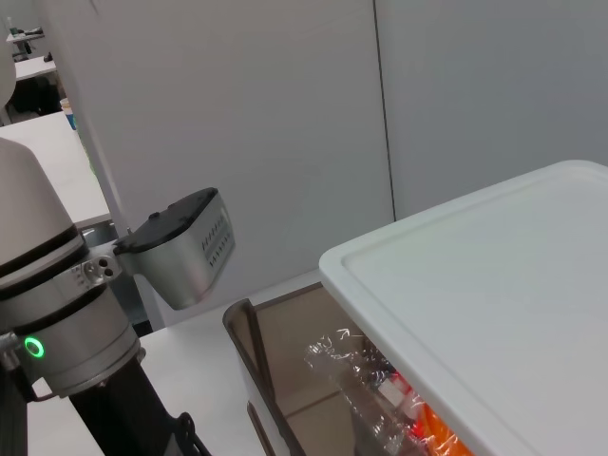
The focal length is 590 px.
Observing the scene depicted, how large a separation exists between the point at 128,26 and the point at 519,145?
0.532 metres

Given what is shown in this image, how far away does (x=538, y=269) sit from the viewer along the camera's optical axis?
37.0 cm

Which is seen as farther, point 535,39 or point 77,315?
point 535,39

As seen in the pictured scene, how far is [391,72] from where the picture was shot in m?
0.942

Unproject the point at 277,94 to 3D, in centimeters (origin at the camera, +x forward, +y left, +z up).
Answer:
(89.6, 1.6, 19.5)

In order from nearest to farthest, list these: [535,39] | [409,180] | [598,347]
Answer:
[598,347], [535,39], [409,180]

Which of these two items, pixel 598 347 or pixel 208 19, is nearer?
pixel 598 347

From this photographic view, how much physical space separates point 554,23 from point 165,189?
56.0 cm

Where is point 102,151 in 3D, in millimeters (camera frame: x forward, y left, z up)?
(829, 260, 100)

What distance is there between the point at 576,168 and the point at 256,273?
652 mm

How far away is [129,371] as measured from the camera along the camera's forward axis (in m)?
0.410

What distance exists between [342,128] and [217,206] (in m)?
0.627

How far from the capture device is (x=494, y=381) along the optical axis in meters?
0.304

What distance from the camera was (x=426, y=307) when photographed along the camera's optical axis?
35.5 cm

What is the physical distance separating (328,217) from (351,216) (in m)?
0.047

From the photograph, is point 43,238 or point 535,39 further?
point 535,39

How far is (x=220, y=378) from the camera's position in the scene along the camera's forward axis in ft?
2.645

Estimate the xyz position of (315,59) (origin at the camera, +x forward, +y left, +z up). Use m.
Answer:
(0.896, -0.041, 0.248)

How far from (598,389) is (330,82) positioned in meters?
0.705

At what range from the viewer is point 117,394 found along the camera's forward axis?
40.4cm

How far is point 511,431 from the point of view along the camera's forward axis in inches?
10.88

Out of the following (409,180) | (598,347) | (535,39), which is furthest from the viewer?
(409,180)

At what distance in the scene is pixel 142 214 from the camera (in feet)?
2.940
